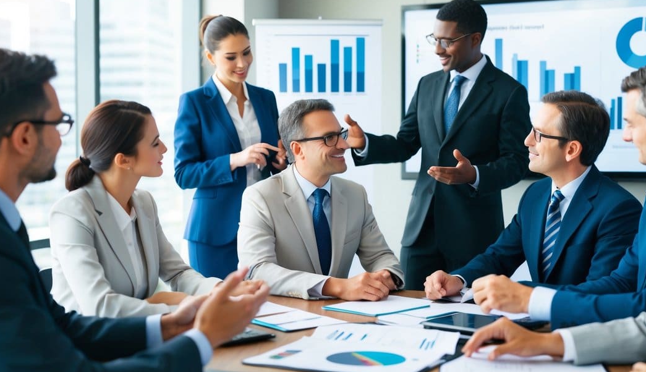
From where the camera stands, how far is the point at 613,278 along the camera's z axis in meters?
2.35

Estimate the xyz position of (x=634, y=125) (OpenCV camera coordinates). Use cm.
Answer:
(96, -19, 223)

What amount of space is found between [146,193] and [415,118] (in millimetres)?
1665

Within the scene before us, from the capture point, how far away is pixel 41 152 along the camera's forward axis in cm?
151

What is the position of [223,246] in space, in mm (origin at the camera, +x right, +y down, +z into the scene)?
(-472, 289, 3501)

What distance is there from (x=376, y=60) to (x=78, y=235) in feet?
10.8

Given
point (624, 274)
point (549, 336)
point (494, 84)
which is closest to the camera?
point (549, 336)

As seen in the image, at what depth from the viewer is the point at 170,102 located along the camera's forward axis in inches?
215

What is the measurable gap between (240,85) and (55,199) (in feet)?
4.23

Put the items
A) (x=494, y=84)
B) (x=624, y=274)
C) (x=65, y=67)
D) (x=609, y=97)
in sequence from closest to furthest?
(x=624, y=274) < (x=494, y=84) < (x=65, y=67) < (x=609, y=97)

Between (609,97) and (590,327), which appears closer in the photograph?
(590,327)

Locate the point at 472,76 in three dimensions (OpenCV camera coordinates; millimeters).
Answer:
(737, -541, 3585)

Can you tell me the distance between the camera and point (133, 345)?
176 cm

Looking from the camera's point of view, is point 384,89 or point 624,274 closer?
point 624,274

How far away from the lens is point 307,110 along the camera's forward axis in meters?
3.07

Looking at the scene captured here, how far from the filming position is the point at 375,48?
5.20m

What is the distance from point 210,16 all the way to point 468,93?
135cm

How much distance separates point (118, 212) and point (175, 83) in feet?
10.6

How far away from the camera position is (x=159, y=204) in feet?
17.6

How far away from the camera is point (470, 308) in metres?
2.31

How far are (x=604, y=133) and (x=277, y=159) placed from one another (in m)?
1.46

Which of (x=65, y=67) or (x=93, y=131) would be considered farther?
(x=65, y=67)

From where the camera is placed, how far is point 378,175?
5664mm
